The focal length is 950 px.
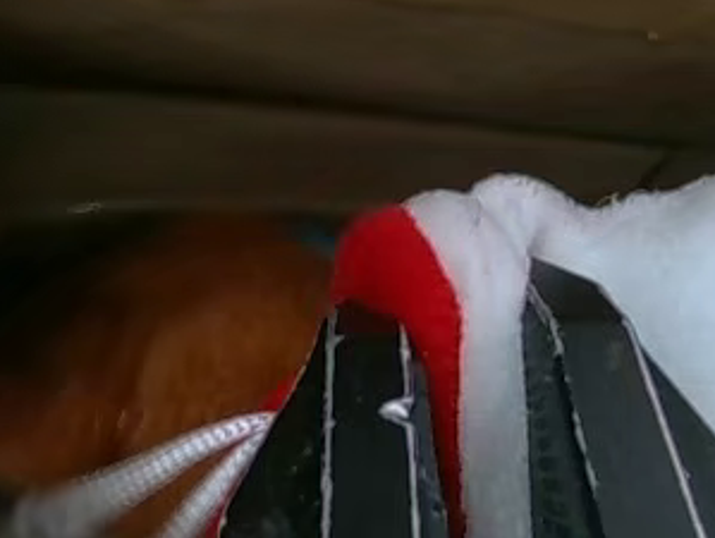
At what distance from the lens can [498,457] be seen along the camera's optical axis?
78 millimetres

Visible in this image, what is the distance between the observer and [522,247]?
103mm

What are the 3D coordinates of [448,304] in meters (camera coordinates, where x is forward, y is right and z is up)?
(0.086, 0.008, -0.003)

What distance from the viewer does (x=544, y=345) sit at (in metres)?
0.082

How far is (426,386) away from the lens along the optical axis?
0.081 metres

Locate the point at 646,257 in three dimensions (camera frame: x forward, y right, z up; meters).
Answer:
(0.104, 0.032, 0.001)

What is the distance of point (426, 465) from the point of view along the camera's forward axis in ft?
0.231

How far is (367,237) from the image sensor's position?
0.331ft

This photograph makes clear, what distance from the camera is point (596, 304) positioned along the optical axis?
8.9cm

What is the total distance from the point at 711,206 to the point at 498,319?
0.037m

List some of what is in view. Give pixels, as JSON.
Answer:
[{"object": "brown toy", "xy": [123, 340]}]

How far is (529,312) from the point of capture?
0.087 metres
